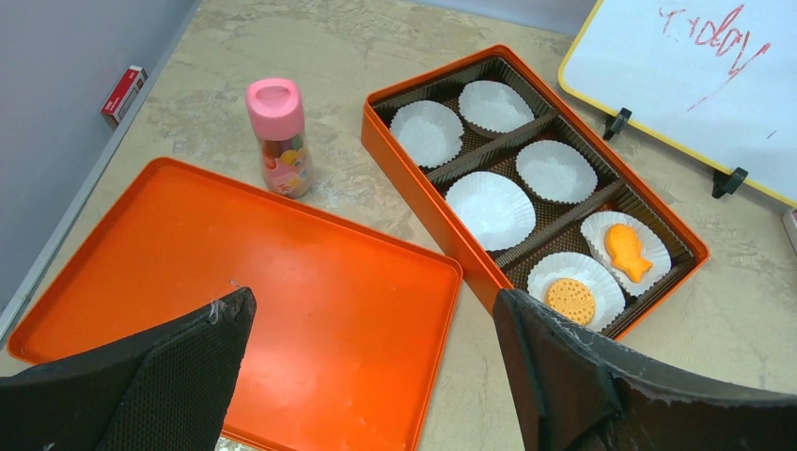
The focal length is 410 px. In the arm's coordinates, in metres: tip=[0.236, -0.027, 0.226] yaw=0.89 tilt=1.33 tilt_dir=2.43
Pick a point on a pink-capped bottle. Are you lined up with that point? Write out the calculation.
Pink-capped bottle: pixel (274, 107)
Spot straight below the gripper: (361, 383)
Error right in the image ≈ -0.079 m
Error up in the image ≈ 0.178 m
Image right, in the arm's axes = (cos(yaw), sin(yaw)) = (cos(0.89), sin(0.89)) = (0.629, 0.777)
Image up, in the arm's axes = (-sin(yaw), cos(yaw)) = (-0.777, 0.629)
Move = error right · image right + error up · image up = -0.079 · (0.629, 0.777) + 0.178 · (-0.777, 0.629) = (-0.188, 0.051) m
Target = tip + move = (0.236, -0.027) + (-0.188, 0.051) = (0.048, 0.024) m
Distance to move = √((-0.188)² + 0.051²) = 0.195 m
Lined up (within 0.02 m)? 0.195 ≥ 0.02, so no
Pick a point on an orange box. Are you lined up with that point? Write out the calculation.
Orange box: pixel (496, 270)
Spot straight below the gripper: (361, 383)
Error right in the image ≈ 0.105 m
Error up in the image ≈ 0.083 m
Image right, in the arm's axes = (cos(yaw), sin(yaw)) = (cos(0.89), sin(0.89)) = (0.629, 0.777)
Image up, in the arm's axes = (-sin(yaw), cos(yaw)) = (-0.777, 0.629)
Move = error right · image right + error up · image up = 0.105 · (0.629, 0.777) + 0.083 · (-0.777, 0.629) = (0.002, 0.134) m
Target = tip + move = (0.236, -0.027) + (0.002, 0.134) = (0.238, 0.107) m
Distance to move = √(0.002² + 0.134²) = 0.134 m
Lined up (within 0.02 m)? 0.134 ≥ 0.02, so no
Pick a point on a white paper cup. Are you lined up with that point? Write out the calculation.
White paper cup: pixel (488, 201)
Spot straight below the gripper: (361, 383)
Error right in the image ≈ 0.122 m
Error up in the image ≈ 0.180 m
Image right, in the arm's axes = (cos(yaw), sin(yaw)) = (cos(0.89), sin(0.89)) = (0.629, 0.777)
Image up, in the arm's axes = (-sin(yaw), cos(yaw)) = (-0.777, 0.629)
Move = error right · image right + error up · image up = 0.122 · (0.629, 0.777) + 0.180 · (-0.777, 0.629) = (-0.063, 0.208) m
Target = tip + move = (0.236, -0.027) + (-0.063, 0.208) = (0.173, 0.181) m
Distance to move = √((-0.063)² + 0.208²) = 0.217 m
Lined up (within 0.02 m)? 0.217 ≥ 0.02, so no
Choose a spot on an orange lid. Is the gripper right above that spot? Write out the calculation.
Orange lid: pixel (197, 235)
Spot straight below the gripper: (361, 383)
Error right in the image ≈ -0.158 m
Error up in the image ≈ 0.124 m
Image right, in the arm's axes = (cos(yaw), sin(yaw)) = (cos(0.89), sin(0.89)) = (0.629, 0.777)
Image up, in the arm's axes = (-sin(yaw), cos(yaw)) = (-0.777, 0.629)
Move = error right · image right + error up · image up = -0.158 · (0.629, 0.777) + 0.124 · (-0.777, 0.629) = (-0.196, -0.045) m
Target = tip + move = (0.236, -0.027) + (-0.196, -0.045) = (0.040, -0.072) m
Distance to move = √((-0.196)² + (-0.045)²) = 0.201 m
Lined up (within 0.02 m)? 0.201 ≥ 0.02, so no
